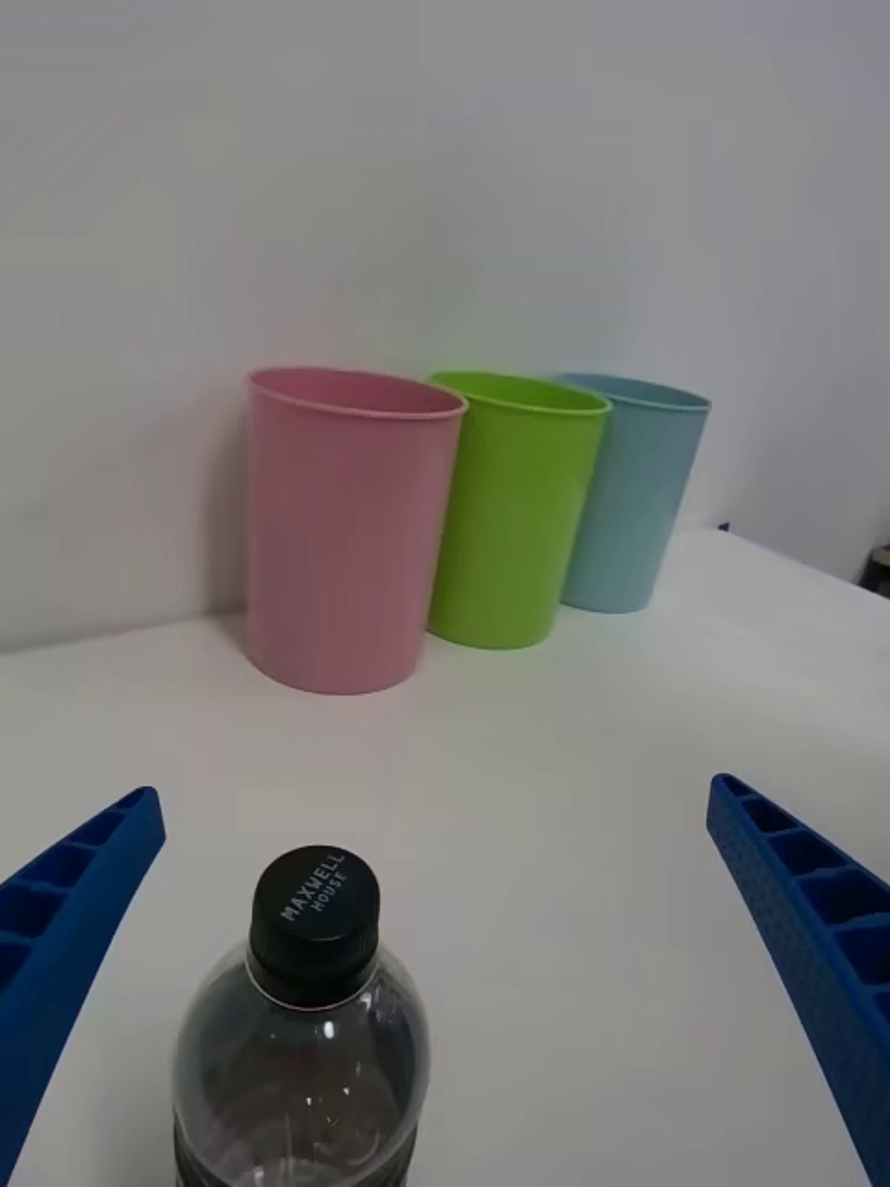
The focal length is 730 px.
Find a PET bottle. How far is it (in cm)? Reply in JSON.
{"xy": [303, 1039], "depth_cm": 17.2}
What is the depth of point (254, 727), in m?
0.520
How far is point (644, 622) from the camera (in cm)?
77.5
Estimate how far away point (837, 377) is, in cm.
112.9
